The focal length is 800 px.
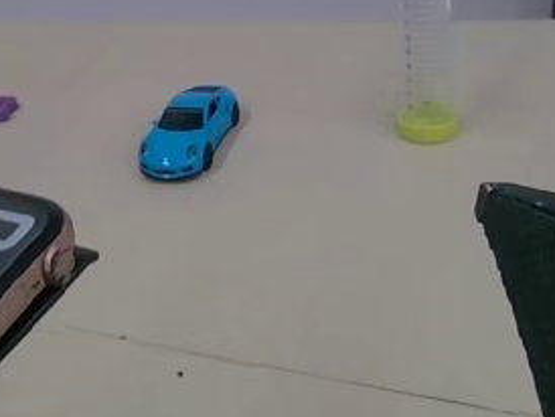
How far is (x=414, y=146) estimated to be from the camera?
0.501m

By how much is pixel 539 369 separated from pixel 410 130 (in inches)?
16.15

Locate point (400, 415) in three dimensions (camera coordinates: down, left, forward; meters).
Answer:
(0.080, -0.046, 0.331)

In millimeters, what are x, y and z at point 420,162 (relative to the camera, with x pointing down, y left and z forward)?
(-27, -82, 487)

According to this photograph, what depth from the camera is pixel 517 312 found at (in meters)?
0.107

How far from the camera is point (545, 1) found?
865 mm

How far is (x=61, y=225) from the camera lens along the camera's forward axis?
0.452ft

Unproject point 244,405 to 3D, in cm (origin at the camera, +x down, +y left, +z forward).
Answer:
(8.1, 1.5, 34.0)

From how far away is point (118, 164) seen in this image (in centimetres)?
51.5

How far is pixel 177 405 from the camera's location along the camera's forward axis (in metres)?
0.342

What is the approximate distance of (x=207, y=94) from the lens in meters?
0.529

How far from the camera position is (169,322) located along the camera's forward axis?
0.385 metres

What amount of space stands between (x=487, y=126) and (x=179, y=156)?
0.621 ft

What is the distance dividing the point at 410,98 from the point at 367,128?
34mm

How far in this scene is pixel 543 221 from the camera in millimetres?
97

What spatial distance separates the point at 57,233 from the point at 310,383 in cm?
22.8

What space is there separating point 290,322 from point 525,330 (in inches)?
11.00
